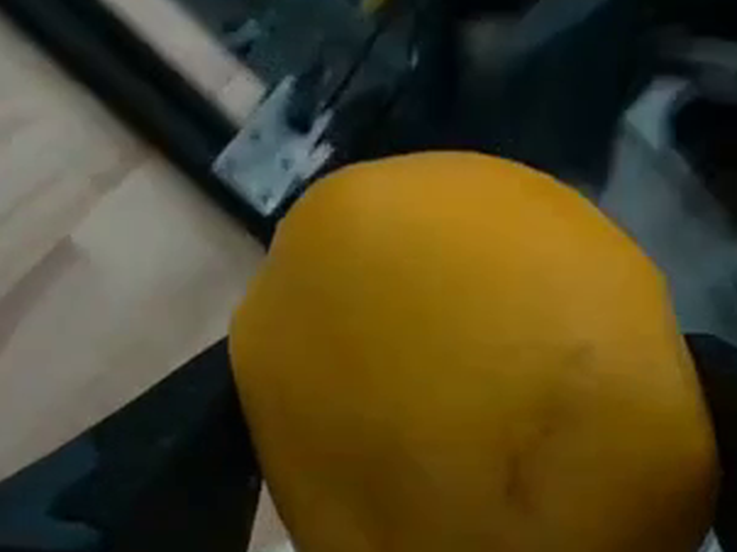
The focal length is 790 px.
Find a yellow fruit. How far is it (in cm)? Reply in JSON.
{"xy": [464, 374], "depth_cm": 7.8}
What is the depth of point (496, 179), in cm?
9.1
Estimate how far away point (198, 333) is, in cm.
44.0
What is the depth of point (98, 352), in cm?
38.1
